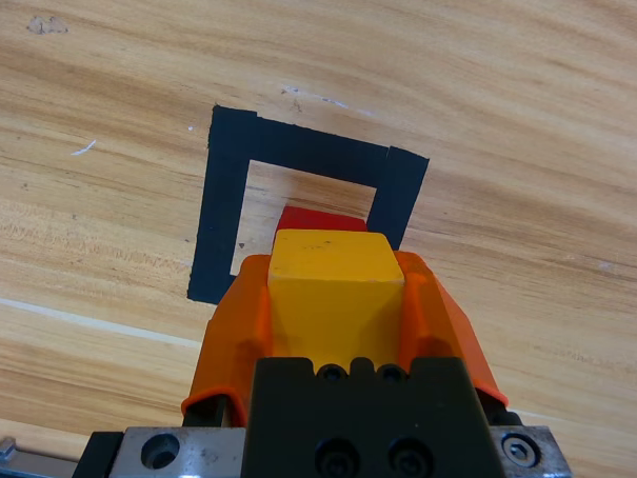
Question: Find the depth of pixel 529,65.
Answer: About 7.1 in from the camera.

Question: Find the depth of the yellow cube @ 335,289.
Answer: About 4.7 in from the camera.

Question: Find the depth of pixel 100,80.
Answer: About 7.3 in from the camera.

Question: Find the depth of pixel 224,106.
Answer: About 7.4 in from the camera.

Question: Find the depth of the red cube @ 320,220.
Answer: About 7.7 in from the camera.

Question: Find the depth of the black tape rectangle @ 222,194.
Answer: About 8.0 in from the camera.

